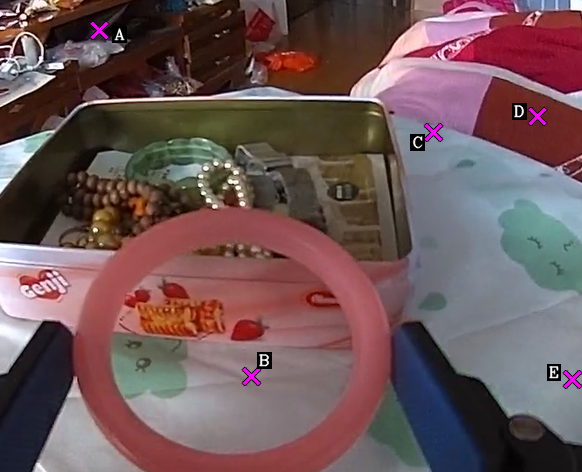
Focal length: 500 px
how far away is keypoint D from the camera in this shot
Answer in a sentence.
The range from the camera to keypoint D is 458mm.

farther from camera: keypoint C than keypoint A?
no

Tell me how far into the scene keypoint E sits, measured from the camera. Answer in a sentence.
The distance from the camera to keypoint E is 174mm.

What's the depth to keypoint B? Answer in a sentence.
The depth of keypoint B is 190mm.

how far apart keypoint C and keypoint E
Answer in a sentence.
From keypoint C to keypoint E it is 214mm.

